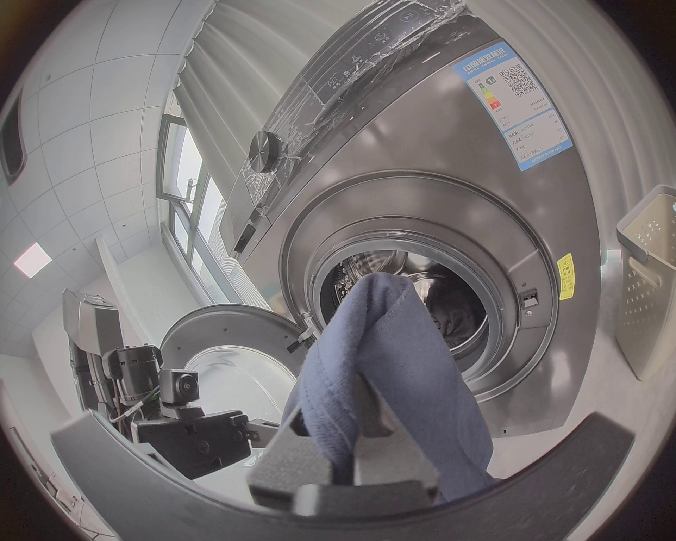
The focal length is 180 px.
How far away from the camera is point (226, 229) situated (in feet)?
1.243

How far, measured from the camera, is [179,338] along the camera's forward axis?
30.3cm

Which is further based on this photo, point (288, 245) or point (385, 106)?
point (288, 245)

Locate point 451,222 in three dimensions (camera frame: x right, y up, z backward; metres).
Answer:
(0.118, 0.049, -0.167)

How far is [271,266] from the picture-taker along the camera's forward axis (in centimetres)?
35.5

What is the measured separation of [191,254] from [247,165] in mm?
3669

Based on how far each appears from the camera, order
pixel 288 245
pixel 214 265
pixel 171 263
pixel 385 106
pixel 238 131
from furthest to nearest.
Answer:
pixel 171 263, pixel 214 265, pixel 238 131, pixel 288 245, pixel 385 106

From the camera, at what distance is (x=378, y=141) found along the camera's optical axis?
156 mm

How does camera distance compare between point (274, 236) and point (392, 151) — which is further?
point (274, 236)

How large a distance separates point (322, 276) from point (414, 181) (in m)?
0.194

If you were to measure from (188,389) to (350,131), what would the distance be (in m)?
0.289

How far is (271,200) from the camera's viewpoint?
0.260 m

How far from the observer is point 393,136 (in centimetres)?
14.7

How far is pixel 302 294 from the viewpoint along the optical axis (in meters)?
0.361

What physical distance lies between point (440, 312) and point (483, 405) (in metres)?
0.224

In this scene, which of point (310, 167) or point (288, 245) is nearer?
point (310, 167)

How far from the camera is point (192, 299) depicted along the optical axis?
3.095 metres

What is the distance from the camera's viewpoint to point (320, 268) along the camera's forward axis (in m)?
0.289

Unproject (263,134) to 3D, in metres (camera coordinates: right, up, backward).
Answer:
(-0.100, 0.182, -0.200)

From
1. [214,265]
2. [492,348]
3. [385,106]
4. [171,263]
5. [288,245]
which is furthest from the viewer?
[171,263]

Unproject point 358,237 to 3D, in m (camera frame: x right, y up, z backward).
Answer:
(0.026, 0.041, -0.230)

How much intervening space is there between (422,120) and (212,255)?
2.956 metres

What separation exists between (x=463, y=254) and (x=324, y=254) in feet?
0.616
